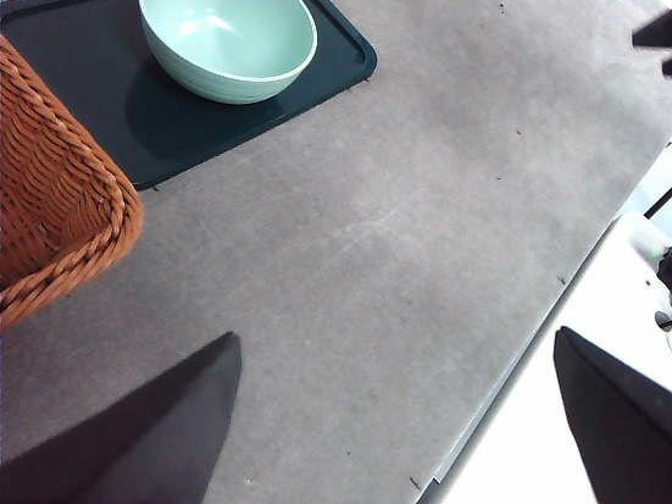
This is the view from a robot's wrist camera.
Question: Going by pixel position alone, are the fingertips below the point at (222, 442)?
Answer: No.

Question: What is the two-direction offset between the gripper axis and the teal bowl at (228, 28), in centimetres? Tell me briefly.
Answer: The offset is 13.9 cm left and 5.2 cm up.

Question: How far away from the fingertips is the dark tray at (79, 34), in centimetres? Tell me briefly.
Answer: 38.2 cm away.

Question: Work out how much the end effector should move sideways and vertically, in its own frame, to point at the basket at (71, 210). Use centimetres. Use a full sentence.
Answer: It's 17.7 cm left and 3.3 cm down in the gripper's frame.

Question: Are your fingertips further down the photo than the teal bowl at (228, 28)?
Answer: Yes.

